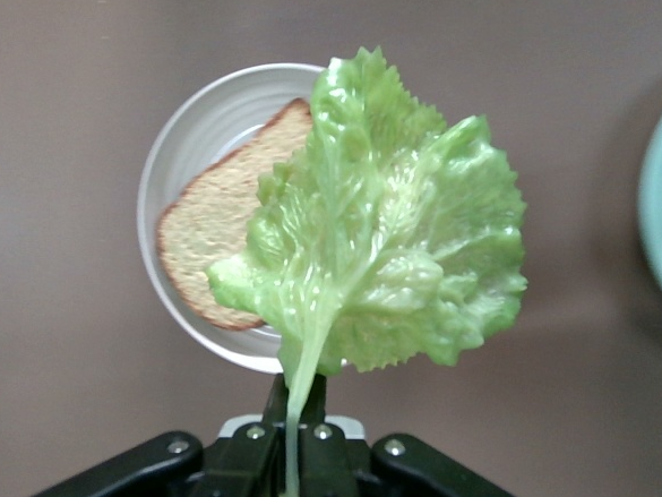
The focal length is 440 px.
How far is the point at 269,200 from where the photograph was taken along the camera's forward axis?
0.152m

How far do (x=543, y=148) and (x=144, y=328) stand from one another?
31.1cm

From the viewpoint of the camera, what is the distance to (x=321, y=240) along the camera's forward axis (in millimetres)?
142

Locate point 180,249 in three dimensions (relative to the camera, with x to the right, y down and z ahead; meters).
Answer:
(-0.101, 0.001, 0.292)

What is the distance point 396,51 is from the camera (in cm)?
27.9

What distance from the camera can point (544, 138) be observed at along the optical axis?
0.267 meters

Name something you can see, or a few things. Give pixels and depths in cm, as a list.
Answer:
- bread [217,226]: 28.6 cm
- leaf [390,234]: 13.9 cm

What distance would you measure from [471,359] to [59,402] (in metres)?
0.333

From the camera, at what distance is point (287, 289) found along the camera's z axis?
0.469ft

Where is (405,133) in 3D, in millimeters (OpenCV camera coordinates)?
(25, -39, 148)

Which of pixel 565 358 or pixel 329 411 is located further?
pixel 329 411

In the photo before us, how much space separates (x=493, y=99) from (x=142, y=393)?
0.335m

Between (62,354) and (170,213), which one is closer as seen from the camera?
(170,213)

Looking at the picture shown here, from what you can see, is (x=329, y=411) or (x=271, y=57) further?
(x=329, y=411)

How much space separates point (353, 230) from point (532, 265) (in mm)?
184

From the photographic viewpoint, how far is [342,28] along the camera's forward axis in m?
0.284

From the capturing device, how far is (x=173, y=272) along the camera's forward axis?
29.6 centimetres

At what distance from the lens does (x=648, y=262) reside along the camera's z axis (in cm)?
26.2
